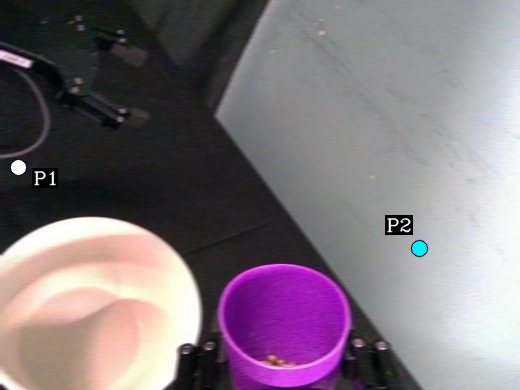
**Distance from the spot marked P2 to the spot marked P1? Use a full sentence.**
The distance of the spot marked P1 from the spot marked P2 is about 70.6 centimeters.

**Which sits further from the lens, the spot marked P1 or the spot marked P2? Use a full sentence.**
Ranking the spot marked P2 and the spot marked P1 by depth, the farther comes out as the spot marked P2.

